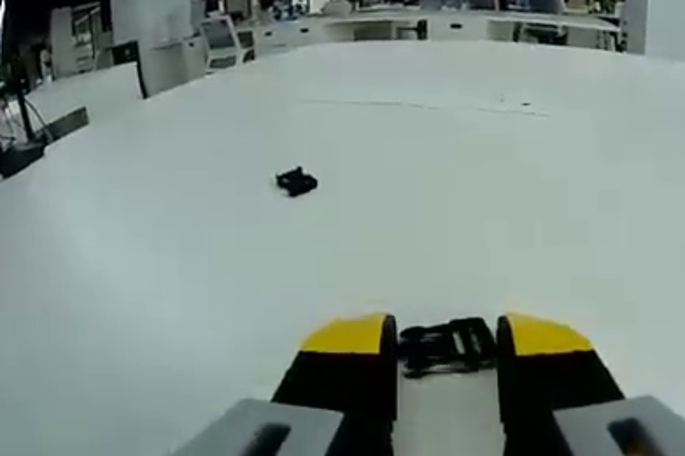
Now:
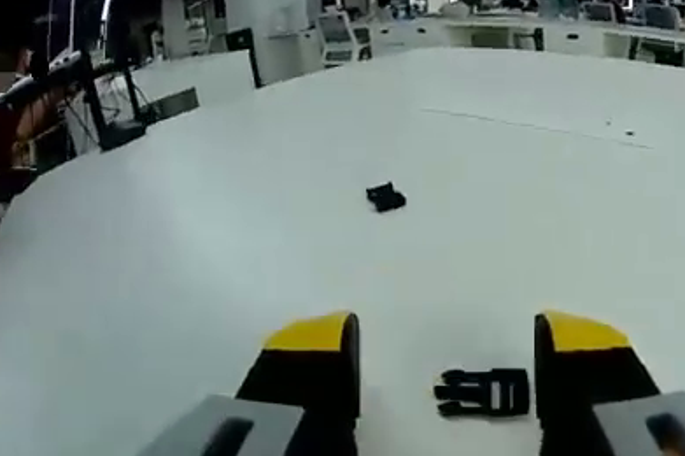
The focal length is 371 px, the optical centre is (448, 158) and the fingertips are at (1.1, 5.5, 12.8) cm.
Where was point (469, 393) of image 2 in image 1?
[432, 346]
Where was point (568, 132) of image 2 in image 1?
[467, 108]
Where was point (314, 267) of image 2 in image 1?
[234, 259]
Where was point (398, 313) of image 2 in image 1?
[329, 291]
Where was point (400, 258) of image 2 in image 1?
[320, 238]
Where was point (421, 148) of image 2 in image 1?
[325, 135]
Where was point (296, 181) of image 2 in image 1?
[203, 178]
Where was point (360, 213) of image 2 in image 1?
[271, 199]
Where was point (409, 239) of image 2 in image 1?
[321, 221]
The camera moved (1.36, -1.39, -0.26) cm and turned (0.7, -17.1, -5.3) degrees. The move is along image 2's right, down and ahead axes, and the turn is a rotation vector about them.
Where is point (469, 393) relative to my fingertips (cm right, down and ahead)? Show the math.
In image 1: (432, 346)
Lens distortion: too large to triangulate
Depth by eye: about 10.9 cm
Right of the camera: about 0.7 cm
Down from the camera: about 8.1 cm
Offset = (right, down, depth) - fingertips = (0.7, 8.1, 10.9) - (1.1, 5.5, 12.8) = (-0.4, 2.6, -1.9) cm
Between the fingers? no
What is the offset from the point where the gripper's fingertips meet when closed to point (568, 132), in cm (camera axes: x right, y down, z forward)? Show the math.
In image 1: (467, 108)
Lens distortion: too large to triangulate
Depth by eye: about 35.6 cm
Right of the camera: about 12.0 cm
Down from the camera: about -2.6 cm
Offset = (right, down, depth) - fingertips = (12.0, -2.6, 35.6) - (1.1, 5.5, 12.8) = (10.9, -8.1, 22.8) cm
Between the fingers? no
